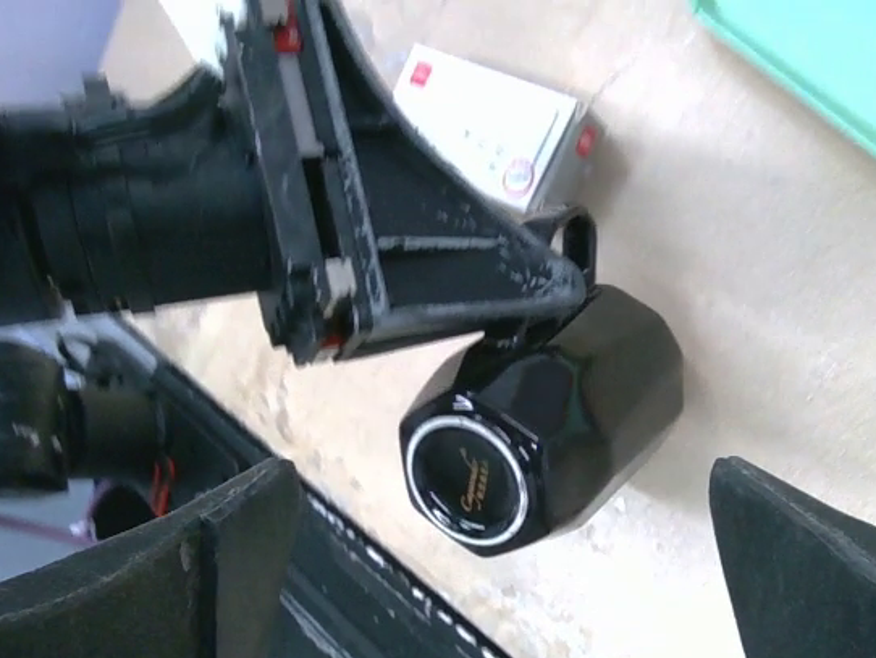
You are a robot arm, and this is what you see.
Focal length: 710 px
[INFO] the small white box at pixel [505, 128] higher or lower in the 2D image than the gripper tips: higher
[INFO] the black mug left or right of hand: right
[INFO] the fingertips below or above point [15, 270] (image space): below
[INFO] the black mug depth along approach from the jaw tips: 0.05 m
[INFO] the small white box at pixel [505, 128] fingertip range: 0.23 m
